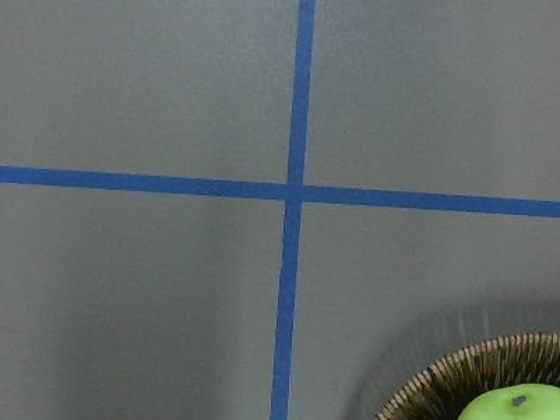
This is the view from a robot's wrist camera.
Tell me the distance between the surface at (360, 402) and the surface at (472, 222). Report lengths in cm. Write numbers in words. Thirteen centimetres
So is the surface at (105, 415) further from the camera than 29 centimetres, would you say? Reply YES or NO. YES
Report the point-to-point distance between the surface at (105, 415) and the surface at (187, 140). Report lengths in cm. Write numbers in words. Seventeen centimetres
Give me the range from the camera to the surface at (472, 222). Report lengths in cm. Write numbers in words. Thirty-nine centimetres
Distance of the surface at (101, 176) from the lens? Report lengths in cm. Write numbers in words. Forty centimetres
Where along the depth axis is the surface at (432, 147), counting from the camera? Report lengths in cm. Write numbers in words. Forty centimetres
